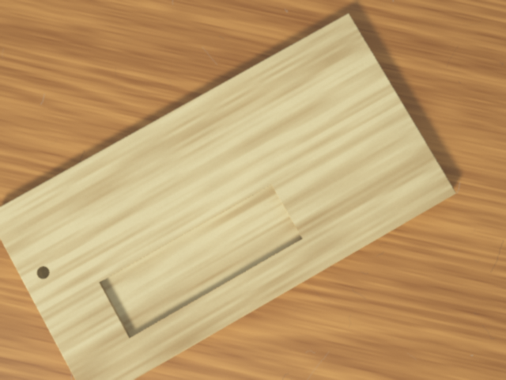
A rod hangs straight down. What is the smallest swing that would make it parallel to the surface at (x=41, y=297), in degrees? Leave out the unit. 90
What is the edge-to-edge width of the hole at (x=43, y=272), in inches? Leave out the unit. 0.2
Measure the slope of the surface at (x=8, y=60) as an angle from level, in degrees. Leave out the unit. 0
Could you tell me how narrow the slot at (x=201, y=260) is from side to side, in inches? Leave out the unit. 1.2
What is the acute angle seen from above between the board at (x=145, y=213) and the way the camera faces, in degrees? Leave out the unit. 56
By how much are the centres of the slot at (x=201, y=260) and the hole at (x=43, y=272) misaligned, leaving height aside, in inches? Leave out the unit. 2.9
